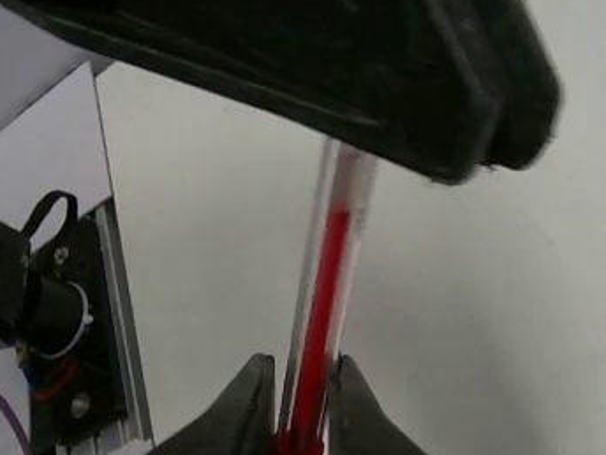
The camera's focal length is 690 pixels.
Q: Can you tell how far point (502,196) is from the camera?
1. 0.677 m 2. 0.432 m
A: 2
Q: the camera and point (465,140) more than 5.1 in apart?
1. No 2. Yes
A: 1
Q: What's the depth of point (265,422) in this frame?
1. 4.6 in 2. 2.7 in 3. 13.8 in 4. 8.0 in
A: 1
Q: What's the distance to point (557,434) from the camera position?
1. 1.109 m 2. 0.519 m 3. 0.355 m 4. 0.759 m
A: 3
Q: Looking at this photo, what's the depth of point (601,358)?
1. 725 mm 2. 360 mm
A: 2
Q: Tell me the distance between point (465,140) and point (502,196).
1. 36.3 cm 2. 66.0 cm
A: 1
